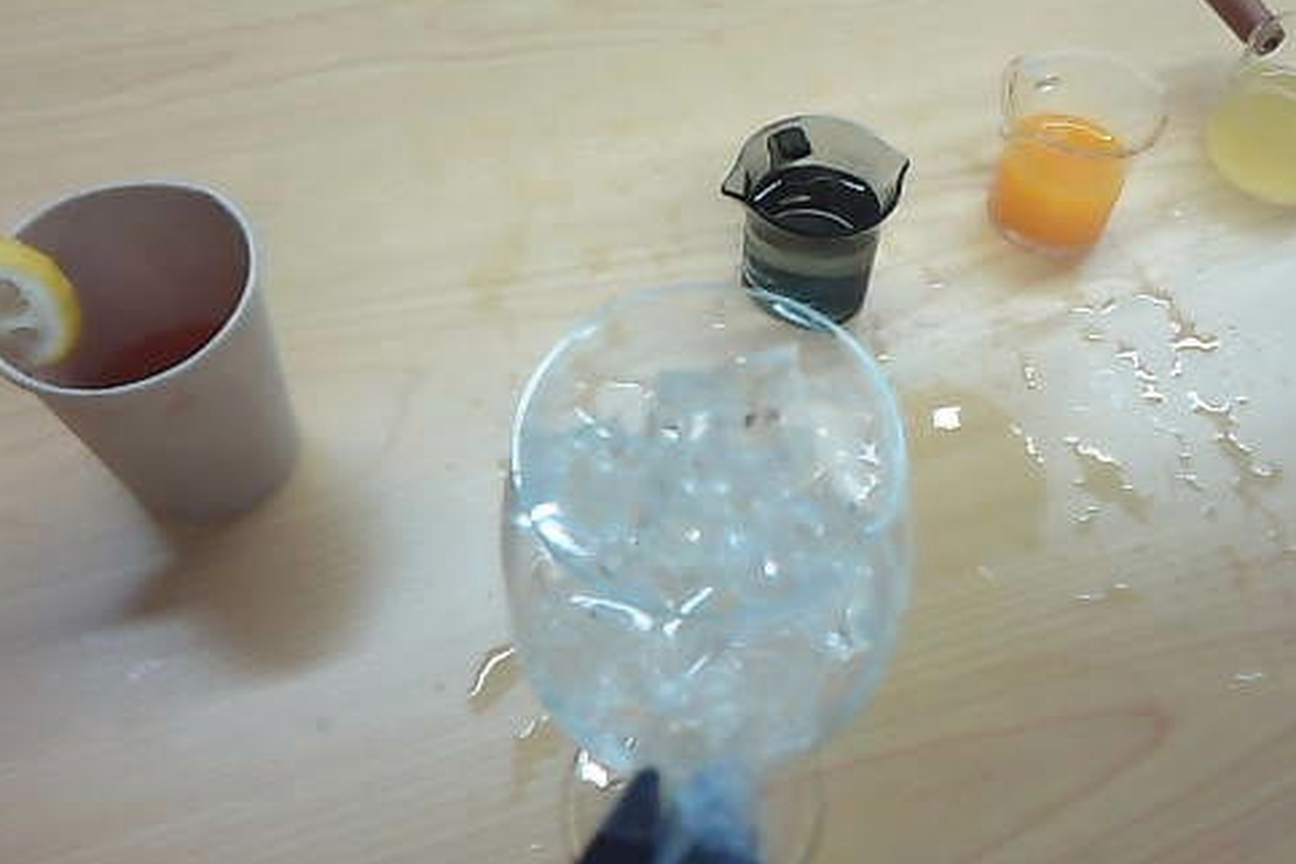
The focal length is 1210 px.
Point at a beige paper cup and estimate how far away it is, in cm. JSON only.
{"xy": [173, 395], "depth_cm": 32.9}
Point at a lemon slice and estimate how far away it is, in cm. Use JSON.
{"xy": [1, 288], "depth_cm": 32.7}
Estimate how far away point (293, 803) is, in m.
0.348
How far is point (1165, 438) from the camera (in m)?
0.447
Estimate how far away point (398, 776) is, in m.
0.355
